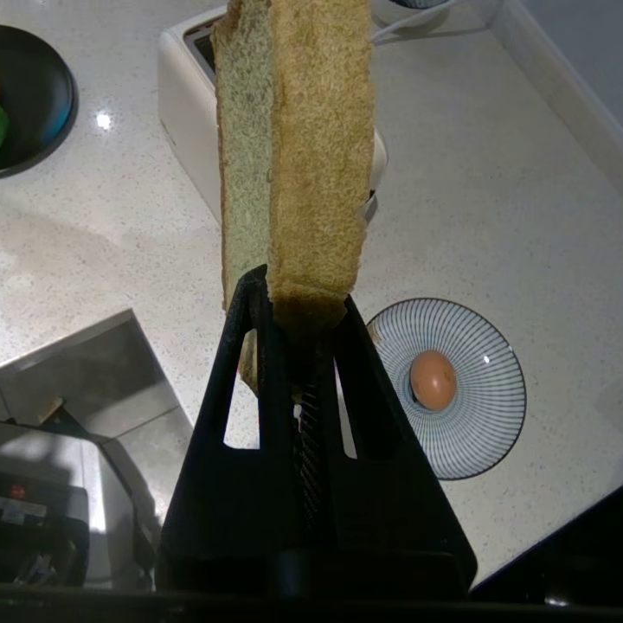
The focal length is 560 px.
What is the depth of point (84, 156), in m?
0.63
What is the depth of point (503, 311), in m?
0.62
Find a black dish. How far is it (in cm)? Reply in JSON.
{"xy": [38, 93], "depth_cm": 63.7}
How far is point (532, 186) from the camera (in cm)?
67.1
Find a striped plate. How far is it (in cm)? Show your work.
Position in the image: (469, 433)
Edges: (421, 298), (496, 462)
Apparent span = √((496 - 421)² + (462 - 298)²) = 180 px
Physical span ≈ 17.9 cm
Depth = focal length × physical span / apparent span = 560 × 17.9 / 180 = 55.7 cm
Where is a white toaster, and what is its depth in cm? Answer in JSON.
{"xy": [188, 100], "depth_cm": 50.1}
